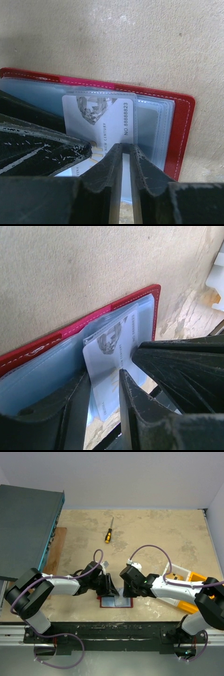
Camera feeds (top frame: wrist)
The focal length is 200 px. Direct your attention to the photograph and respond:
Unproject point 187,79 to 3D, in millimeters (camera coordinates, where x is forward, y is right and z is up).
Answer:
(131, 50, 22)

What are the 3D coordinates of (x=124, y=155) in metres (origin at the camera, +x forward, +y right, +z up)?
(0.152, 0.010, -0.033)

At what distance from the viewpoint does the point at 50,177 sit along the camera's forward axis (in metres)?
0.034

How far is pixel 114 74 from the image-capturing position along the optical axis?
14.8 centimetres

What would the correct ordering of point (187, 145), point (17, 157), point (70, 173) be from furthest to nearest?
1. point (70, 173)
2. point (187, 145)
3. point (17, 157)

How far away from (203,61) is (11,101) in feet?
0.422

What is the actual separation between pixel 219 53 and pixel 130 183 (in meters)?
0.117

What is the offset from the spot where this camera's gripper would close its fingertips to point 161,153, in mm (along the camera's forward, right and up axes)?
(4, 28, -3)

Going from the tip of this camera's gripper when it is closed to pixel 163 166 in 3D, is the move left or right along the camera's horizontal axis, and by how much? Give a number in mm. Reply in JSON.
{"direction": "right", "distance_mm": 31}

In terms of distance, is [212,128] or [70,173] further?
[70,173]

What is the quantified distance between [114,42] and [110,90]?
3.4 centimetres

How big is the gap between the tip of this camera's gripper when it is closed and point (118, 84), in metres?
0.049

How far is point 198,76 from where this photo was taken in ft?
0.420

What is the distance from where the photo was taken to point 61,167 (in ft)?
0.463

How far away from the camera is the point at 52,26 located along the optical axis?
151 millimetres

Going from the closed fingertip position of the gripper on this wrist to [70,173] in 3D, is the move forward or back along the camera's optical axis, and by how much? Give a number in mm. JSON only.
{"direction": "forward", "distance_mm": 38}

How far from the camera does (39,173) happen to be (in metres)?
0.135

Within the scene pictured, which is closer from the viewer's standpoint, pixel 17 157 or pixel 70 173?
pixel 17 157

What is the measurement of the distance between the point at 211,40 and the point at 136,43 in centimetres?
4.7

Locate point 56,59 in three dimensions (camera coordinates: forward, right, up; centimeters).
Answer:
(16.0, -4.2, 4.0)

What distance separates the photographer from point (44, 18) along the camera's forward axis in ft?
0.495

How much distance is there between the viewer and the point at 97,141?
15.9 cm

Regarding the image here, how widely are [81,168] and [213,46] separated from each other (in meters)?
0.137

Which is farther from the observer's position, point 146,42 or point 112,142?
point 112,142

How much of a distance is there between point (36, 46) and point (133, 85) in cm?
8.2

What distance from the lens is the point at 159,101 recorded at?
5.46 inches

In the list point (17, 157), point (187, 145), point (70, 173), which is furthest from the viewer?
point (70, 173)
